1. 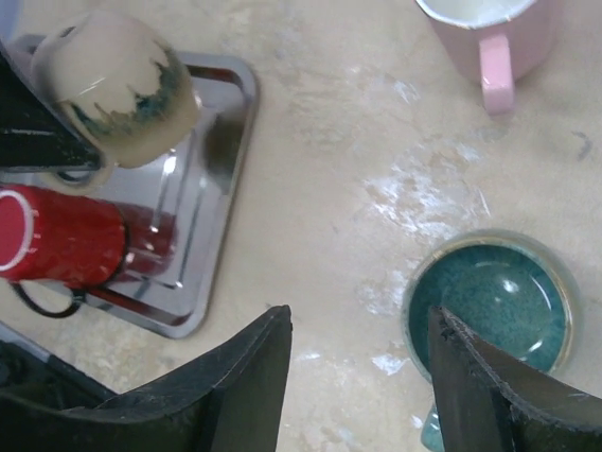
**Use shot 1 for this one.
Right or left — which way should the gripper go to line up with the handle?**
right

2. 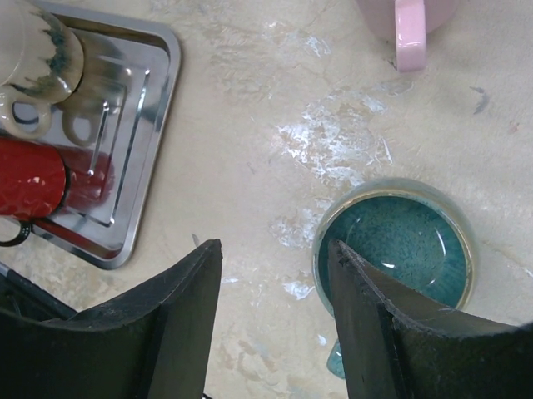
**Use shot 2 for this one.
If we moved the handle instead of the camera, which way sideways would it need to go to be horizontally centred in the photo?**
left

